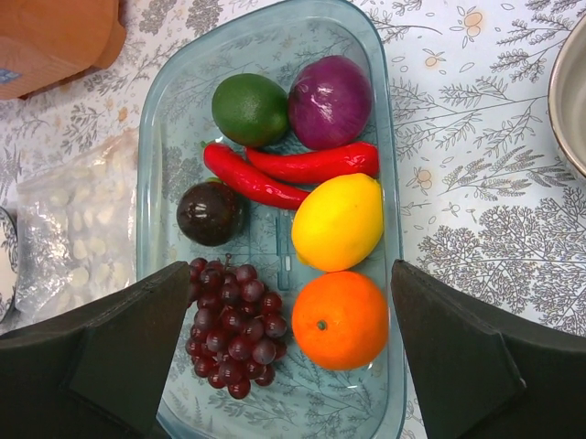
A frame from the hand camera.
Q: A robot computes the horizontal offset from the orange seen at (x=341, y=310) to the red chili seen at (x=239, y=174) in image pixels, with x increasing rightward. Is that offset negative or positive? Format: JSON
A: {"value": "negative"}
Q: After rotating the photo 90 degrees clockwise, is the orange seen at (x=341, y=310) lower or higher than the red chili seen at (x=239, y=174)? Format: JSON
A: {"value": "lower"}
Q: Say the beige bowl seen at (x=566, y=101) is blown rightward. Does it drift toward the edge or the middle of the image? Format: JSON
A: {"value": "the edge"}
